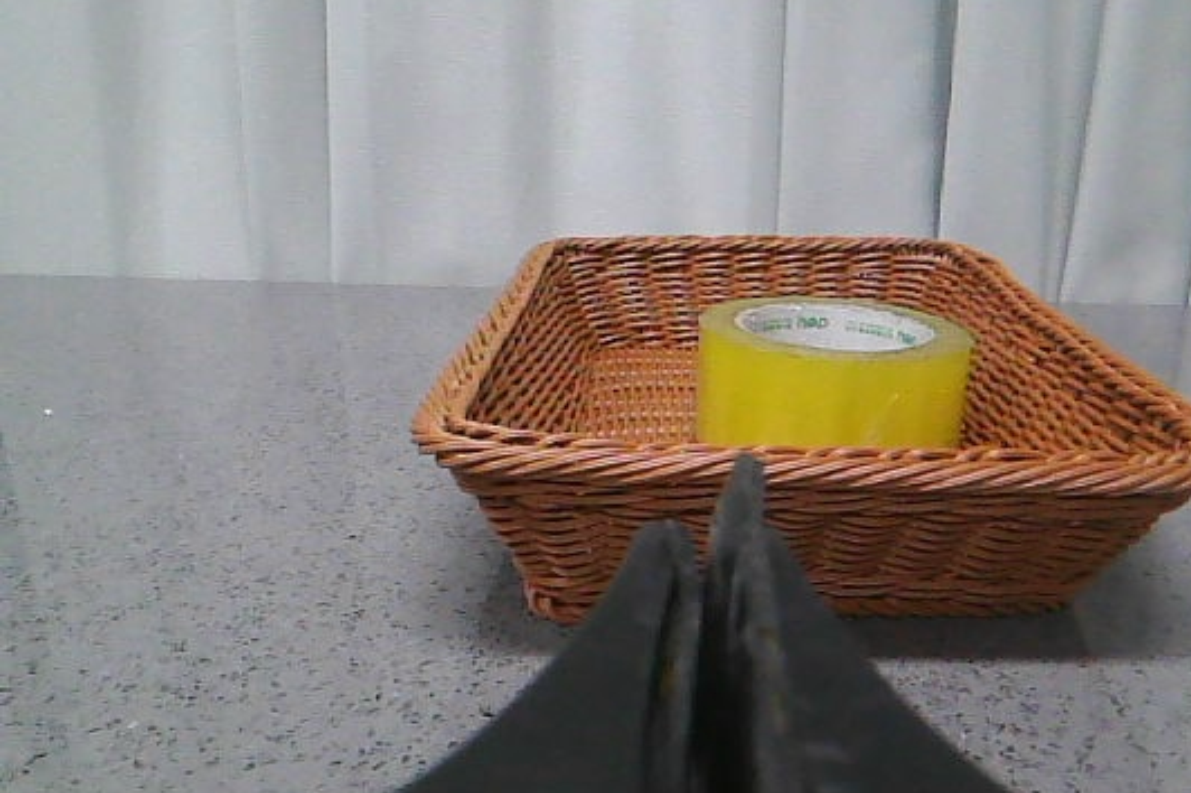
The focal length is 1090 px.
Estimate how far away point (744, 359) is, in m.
0.414
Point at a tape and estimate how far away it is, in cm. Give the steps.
Position in the image: (809, 372)
Endpoints: (700, 369), (969, 375)
Size in pixels = √((969 − 700)² + (375 − 369)²) = 269 px
True size ≈ 10.5 cm
Distance from the camera = focal length × true size / size in pixels = 1090 × 10.5 / 269 = 42.5 cm
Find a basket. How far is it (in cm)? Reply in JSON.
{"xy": [560, 415], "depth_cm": 47.2}
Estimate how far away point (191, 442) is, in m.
0.491
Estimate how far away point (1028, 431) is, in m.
0.434
